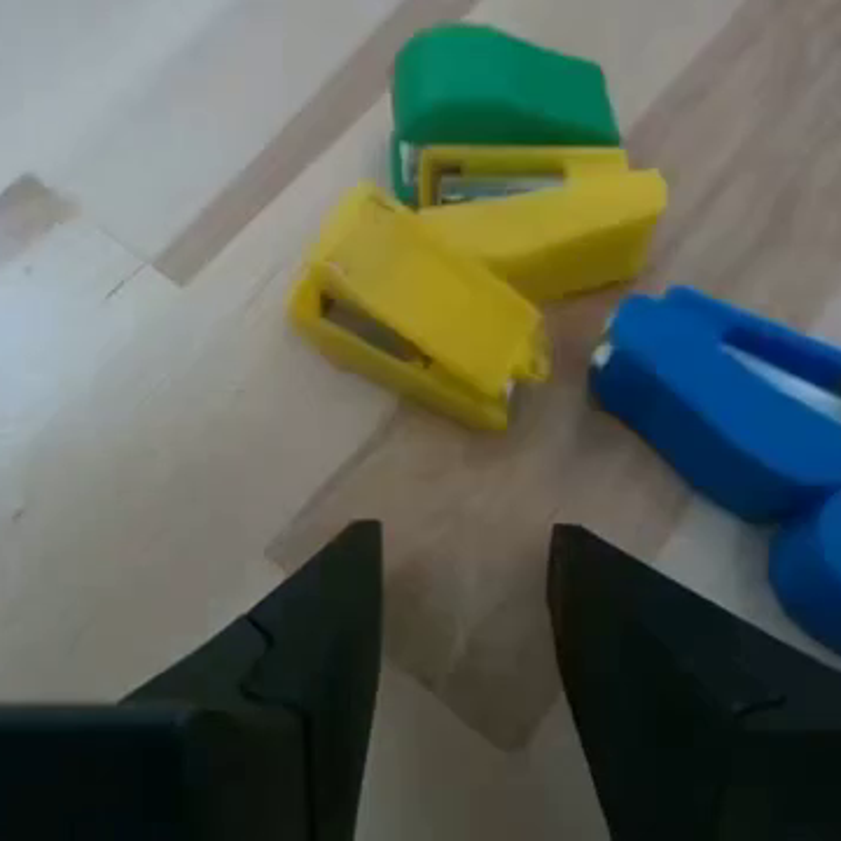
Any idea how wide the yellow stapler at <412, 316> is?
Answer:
2.5 cm
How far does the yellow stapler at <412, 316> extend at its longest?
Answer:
3.5 cm
